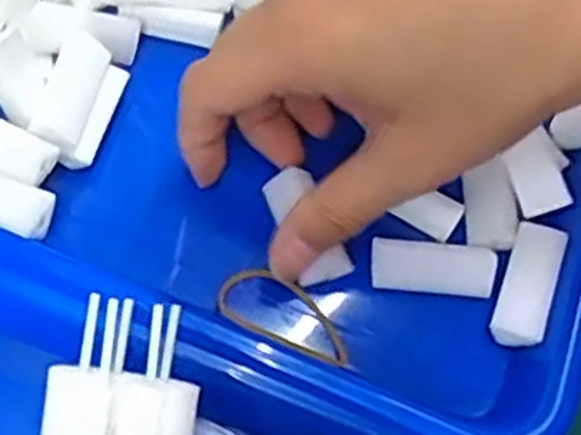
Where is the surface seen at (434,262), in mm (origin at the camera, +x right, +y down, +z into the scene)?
(55, 17, 346)

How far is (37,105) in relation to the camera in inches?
13.37

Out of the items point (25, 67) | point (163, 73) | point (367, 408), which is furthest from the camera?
point (163, 73)

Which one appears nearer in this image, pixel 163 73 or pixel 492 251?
pixel 492 251

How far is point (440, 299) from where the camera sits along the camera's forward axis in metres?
0.343

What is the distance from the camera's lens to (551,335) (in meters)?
0.326

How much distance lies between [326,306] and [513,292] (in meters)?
0.069

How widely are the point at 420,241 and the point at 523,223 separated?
39 mm

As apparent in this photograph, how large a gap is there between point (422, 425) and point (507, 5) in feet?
0.463

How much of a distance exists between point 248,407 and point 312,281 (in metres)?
0.058

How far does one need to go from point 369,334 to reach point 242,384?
0.057m

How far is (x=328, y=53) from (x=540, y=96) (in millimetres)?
69

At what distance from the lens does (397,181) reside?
0.993 ft

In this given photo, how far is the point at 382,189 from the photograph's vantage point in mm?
305

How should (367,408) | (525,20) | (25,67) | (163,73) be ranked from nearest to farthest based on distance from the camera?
1. (525,20)
2. (367,408)
3. (25,67)
4. (163,73)

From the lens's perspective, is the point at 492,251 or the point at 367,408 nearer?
the point at 367,408

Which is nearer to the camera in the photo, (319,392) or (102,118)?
(319,392)

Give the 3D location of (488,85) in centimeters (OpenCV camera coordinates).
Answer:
(6.3, -4.2, 28.1)

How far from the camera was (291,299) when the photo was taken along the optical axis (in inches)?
13.35

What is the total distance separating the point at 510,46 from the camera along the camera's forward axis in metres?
0.276

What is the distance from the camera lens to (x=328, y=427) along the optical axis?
30.9 cm

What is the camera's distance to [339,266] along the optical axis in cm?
34.5

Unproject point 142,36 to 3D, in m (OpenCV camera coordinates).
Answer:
(-0.065, -0.080, 0.374)
